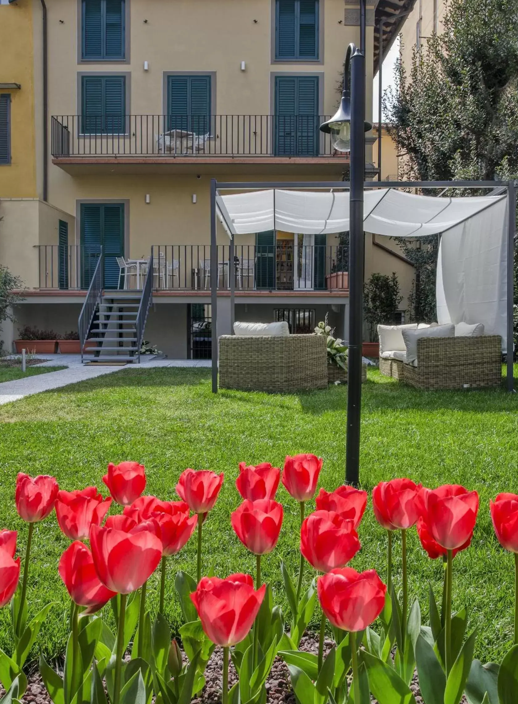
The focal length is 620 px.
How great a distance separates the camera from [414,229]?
1003cm

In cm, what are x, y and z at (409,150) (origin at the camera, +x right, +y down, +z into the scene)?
(337, -453, 1404)

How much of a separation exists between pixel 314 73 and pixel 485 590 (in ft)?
48.4

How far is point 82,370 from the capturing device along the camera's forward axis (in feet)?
33.1

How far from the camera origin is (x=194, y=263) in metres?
14.8

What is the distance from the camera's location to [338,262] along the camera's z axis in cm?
1454

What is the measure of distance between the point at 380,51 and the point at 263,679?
1474 cm

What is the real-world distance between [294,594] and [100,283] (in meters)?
13.5

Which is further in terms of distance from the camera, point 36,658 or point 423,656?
point 36,658

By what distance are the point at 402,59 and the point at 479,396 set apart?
12.9m

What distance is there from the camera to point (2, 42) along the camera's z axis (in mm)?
14367

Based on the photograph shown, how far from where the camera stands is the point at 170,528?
3.08 feet

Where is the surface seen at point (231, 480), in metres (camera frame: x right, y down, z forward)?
(-0.15, 0.70, 3.39)

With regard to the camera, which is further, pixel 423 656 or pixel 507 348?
pixel 507 348

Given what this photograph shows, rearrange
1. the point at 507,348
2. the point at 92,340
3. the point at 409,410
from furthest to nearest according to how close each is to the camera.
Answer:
the point at 92,340 → the point at 507,348 → the point at 409,410

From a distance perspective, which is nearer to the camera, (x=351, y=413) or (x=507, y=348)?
(x=351, y=413)

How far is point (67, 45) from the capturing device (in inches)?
581

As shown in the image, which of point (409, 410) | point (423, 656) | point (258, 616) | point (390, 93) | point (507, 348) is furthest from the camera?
point (390, 93)

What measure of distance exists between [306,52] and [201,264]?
5.67m

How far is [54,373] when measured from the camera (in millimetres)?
9543

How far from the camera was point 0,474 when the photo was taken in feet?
11.5

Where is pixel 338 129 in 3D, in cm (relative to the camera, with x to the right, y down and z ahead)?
(49, -137, 384)

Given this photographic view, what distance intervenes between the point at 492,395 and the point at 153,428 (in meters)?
4.03
